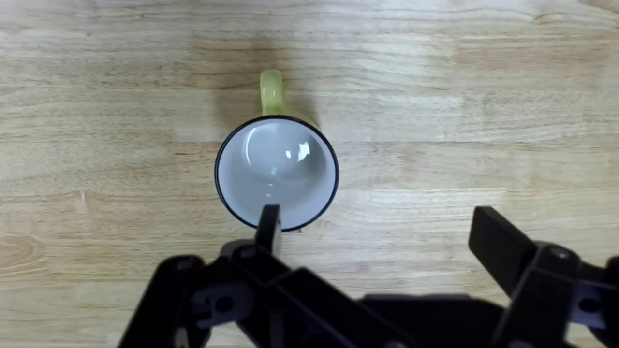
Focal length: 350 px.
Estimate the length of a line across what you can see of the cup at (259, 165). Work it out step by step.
Actual span ≈ 9.4 cm
Edge pixels: (218, 194), (317, 125)
Span in pixels = √((317 − 218)² + (194 − 125)²) = 121 px
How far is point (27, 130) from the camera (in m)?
0.339
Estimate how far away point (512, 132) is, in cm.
35.8
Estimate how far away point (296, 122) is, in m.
0.259
